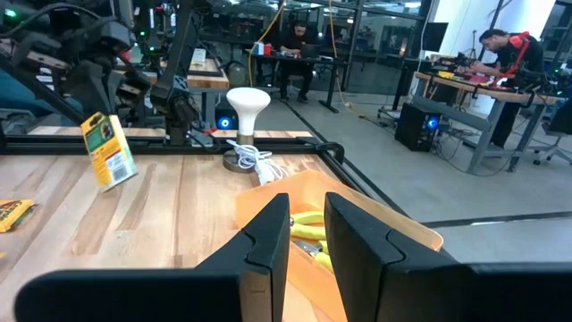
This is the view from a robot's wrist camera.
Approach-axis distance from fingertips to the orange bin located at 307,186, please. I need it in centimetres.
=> 39.9
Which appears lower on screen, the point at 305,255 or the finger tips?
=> the point at 305,255
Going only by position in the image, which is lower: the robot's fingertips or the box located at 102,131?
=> the robot's fingertips
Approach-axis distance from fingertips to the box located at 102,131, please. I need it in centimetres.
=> 30.4
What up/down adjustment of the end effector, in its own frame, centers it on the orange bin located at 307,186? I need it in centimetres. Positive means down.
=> 18.8
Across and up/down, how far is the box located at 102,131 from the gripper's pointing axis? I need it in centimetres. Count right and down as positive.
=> [-27.1, 5.4]
